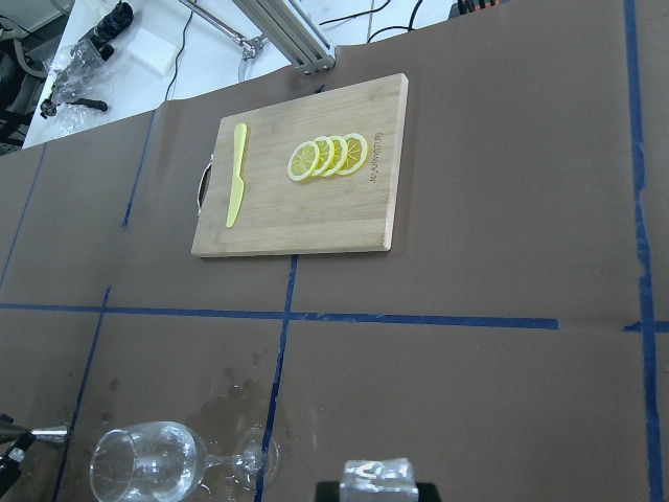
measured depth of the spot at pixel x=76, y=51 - 132.5 cm.
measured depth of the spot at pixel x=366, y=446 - 51.8 cm.
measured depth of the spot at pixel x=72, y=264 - 93.4 cm.
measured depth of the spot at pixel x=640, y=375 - 41.2 cm.
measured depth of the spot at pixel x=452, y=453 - 47.2 cm.
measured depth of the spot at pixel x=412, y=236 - 56.7 cm.
